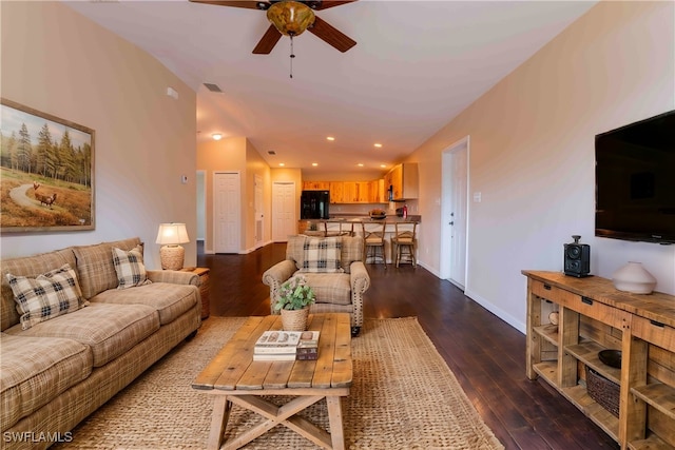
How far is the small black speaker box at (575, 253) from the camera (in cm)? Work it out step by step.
Edges: (576, 235), (576, 277)
Physical size ≈ 25.6 cm
Apparent size = 277 - 235 = 42 px
Focal length ≈ 310 px
Distance from the camera = focal length * physical size / apparent size = 310 * 25.6 / 42 = 189.0 cm
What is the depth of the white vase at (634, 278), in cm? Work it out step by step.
Edges: (612, 280), (656, 280)
Physical size ≈ 21.5 cm
Apparent size = 656 - 612 = 44 px
Distance from the camera = focal length * physical size / apparent size = 310 * 21.5 / 44 = 151.5 cm
